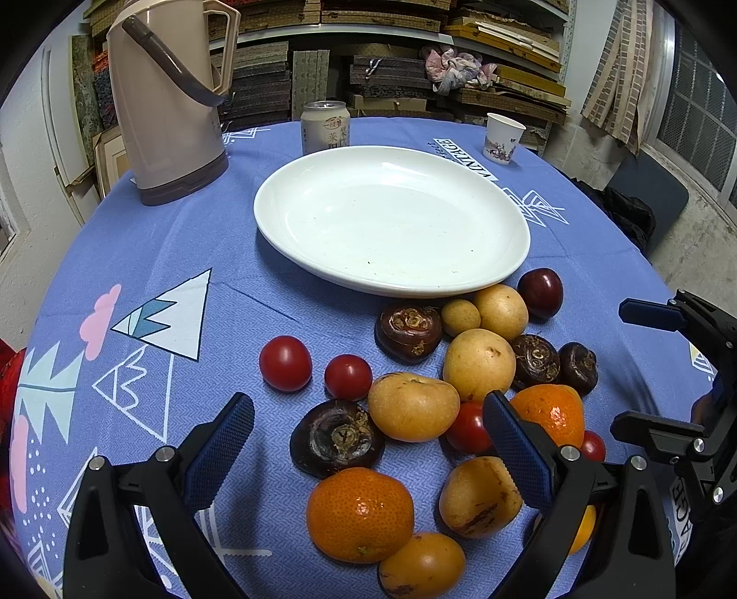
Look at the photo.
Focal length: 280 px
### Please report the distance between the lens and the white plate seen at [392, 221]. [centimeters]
The depth is 26.0 centimeters.

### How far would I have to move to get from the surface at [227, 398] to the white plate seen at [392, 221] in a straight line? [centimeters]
Just about 20.7 centimeters.

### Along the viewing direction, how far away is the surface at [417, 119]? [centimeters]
Estimated at 54.1 centimeters.

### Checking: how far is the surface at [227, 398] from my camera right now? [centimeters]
About 15.4 centimeters.

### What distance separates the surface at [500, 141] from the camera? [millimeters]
About 385 millimeters.

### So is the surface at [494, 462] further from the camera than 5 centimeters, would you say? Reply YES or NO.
YES

